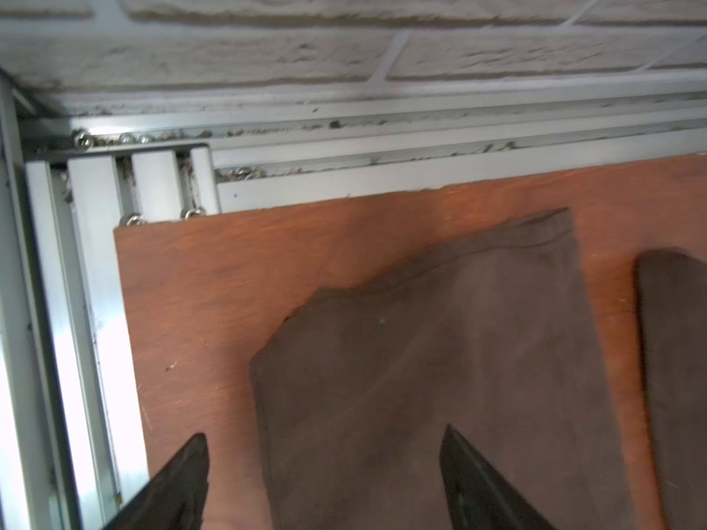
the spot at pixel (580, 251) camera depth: 22 cm
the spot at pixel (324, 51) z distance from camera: 18 cm
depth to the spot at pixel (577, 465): 20 cm
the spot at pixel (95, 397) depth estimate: 14 cm
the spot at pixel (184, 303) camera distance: 13 cm
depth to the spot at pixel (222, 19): 14 cm
